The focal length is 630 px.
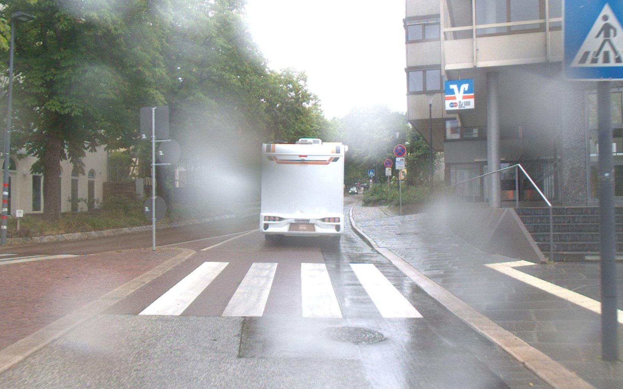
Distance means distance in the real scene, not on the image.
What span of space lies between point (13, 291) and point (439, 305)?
20.1 feet

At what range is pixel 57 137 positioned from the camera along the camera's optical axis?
22.2 m

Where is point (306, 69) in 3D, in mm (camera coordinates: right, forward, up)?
(-429, 57883, 11018)

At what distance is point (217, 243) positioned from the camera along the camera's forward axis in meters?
17.1

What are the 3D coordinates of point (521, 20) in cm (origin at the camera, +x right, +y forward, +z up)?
(191, 568, 151)

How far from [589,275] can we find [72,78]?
1591 cm

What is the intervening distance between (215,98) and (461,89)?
10907 millimetres

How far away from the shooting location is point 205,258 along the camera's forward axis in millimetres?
13959

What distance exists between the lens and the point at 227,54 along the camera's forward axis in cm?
2967

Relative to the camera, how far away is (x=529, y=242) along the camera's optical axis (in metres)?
12.1

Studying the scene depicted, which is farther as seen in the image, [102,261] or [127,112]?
[127,112]

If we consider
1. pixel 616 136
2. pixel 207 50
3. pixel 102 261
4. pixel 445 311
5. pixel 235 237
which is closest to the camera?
pixel 445 311

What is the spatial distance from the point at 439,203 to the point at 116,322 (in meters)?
24.2

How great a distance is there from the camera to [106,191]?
37.4 metres

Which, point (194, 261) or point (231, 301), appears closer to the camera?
point (231, 301)

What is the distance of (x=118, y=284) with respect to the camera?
9.94 metres

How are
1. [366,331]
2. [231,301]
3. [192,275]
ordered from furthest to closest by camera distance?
1. [192,275]
2. [231,301]
3. [366,331]

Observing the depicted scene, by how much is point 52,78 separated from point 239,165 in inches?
1504

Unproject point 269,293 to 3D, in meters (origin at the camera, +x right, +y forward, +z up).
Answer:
(-0.61, 9.24, -1.39)

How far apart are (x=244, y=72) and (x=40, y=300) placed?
69.3 feet

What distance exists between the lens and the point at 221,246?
17.0 m

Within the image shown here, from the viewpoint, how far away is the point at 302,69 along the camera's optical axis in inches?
2278

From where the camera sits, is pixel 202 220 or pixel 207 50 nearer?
pixel 207 50
